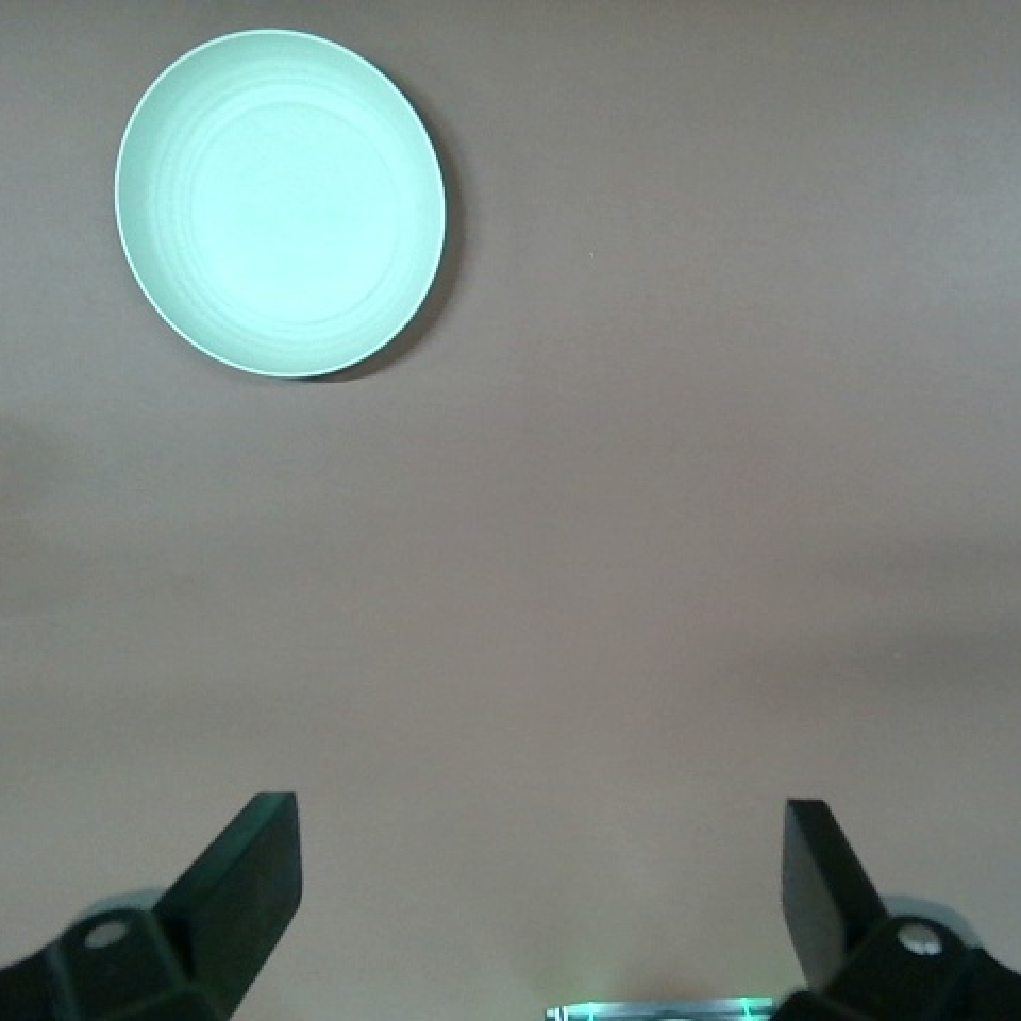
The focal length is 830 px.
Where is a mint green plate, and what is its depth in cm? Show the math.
Position in the image: (283, 203)
Edge pixels: (115, 203), (443, 203)
Size in the image = 443 - 115 = 328 px
Physical size: about 22.6 cm
Depth = focal length * physical size / size in the image = 830 * 22.6 / 328 = 57.2 cm
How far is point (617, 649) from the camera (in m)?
0.637
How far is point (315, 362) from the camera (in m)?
0.585
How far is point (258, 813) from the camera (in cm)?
13.8
